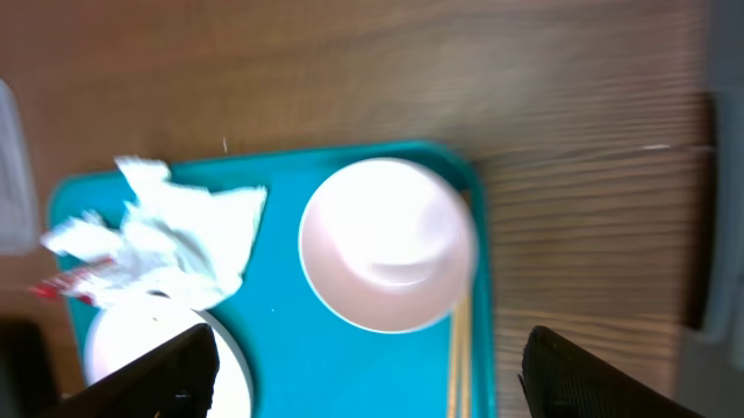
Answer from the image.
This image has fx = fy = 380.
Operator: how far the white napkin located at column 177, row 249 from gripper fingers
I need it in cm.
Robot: 27.8 centimeters
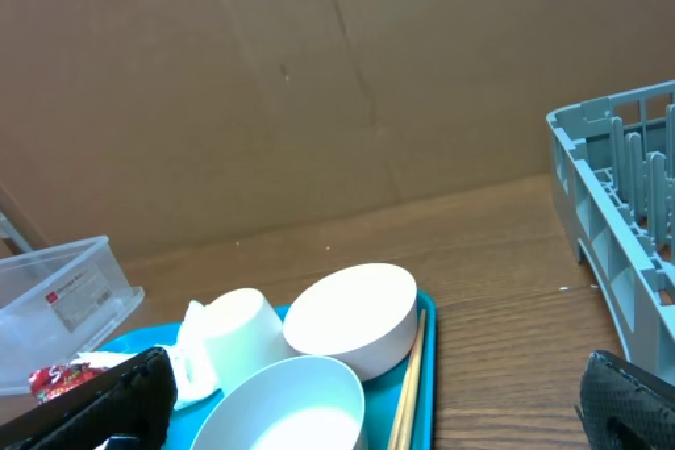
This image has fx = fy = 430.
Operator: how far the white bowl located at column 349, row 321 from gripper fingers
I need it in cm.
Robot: 26.4 centimeters
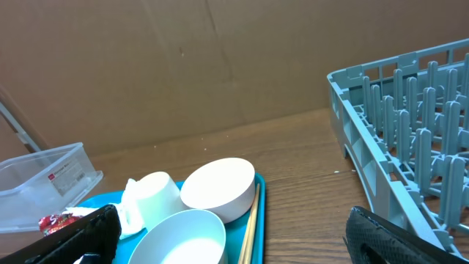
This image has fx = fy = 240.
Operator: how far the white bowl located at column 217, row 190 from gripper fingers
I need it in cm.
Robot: 26.5 centimeters
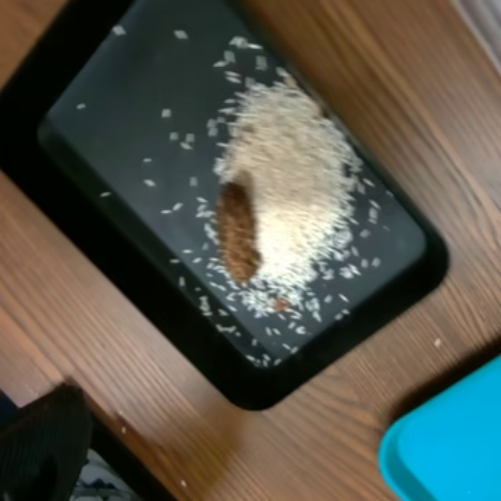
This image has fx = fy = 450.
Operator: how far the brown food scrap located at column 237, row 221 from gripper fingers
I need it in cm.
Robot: 21.3 centimeters
